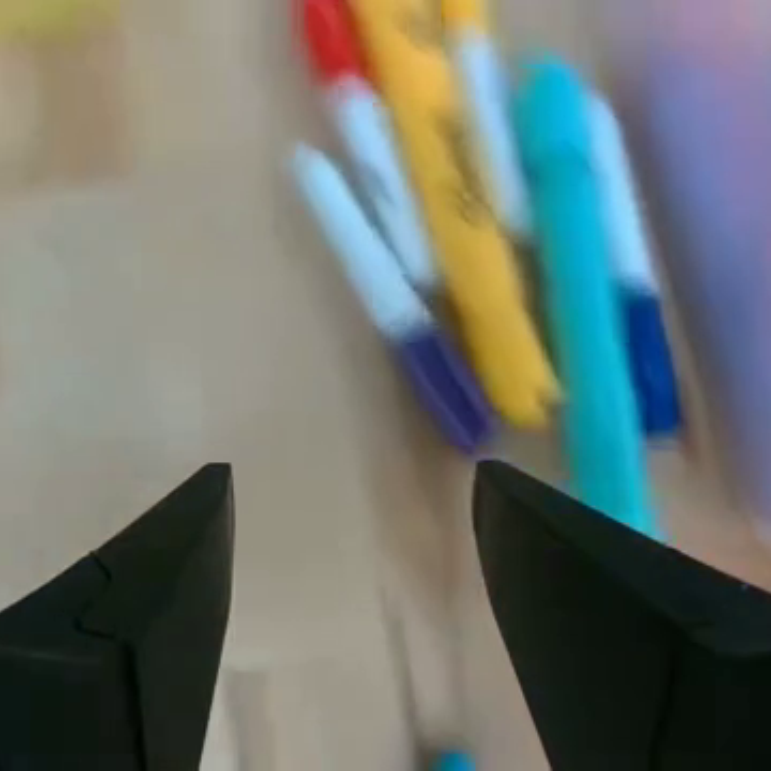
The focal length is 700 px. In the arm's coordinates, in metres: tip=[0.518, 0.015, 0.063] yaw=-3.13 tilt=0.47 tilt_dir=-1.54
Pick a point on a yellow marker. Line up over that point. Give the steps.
Yellow marker: pixel (429, 118)
Spot straight below the gripper: (345, 481)
Gap right in the image: about 0.020 m
Gap up in the image: about 0.090 m
Image right, in the arm's axes = (cos(yaw), sin(yaw)) = (cos(-3.13), sin(-3.13)) = (-1.000, -0.012)
Image up, in the arm's axes = (-sin(yaw), cos(yaw)) = (0.012, -1.000)
Move = gap right * image right + gap up * image up = 0.020 * (-1.000, -0.012) + 0.090 * (0.012, -1.000) = (-0.019, -0.090) m
New position = tip + move = (0.518, 0.015) + (-0.019, -0.090) = (0.499, -0.075) m
Distance to move = sqrt((-0.019)^2 + (-0.090)^2) = 0.092 m
Lined up already (within 0.02 m)? 0.092 >= 0.02, so no
